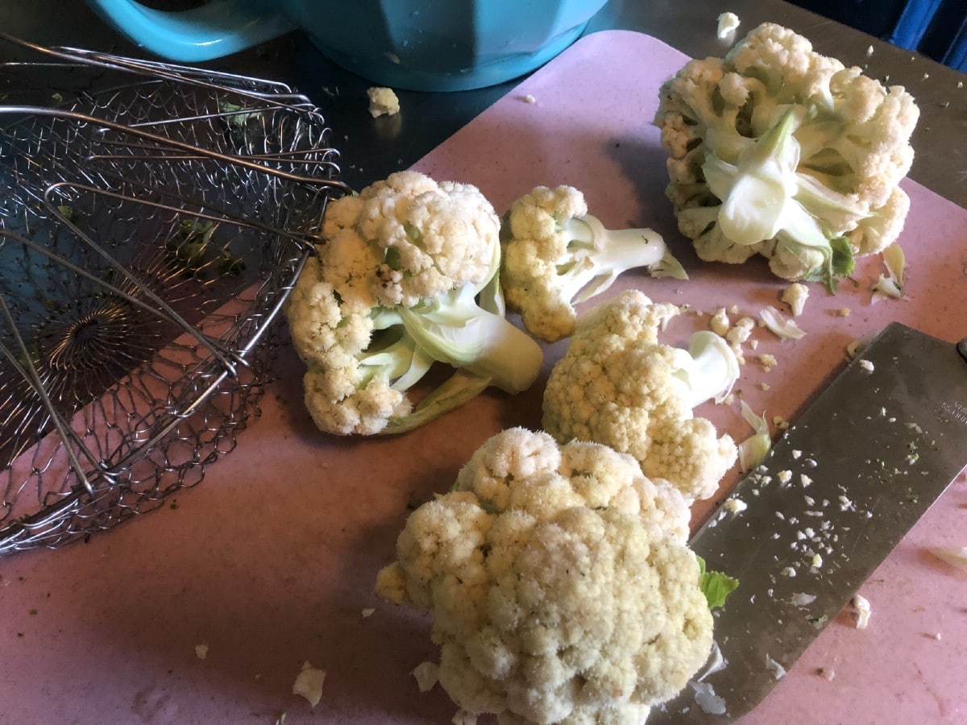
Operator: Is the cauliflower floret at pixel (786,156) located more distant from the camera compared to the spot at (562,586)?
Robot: Yes
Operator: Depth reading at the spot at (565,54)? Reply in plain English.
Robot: Estimated at 447 mm.
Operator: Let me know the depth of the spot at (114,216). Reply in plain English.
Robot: Its depth is about 399 mm.
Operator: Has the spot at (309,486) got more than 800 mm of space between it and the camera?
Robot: No
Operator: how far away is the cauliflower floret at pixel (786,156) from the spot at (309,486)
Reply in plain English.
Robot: They're about 224 mm apart.
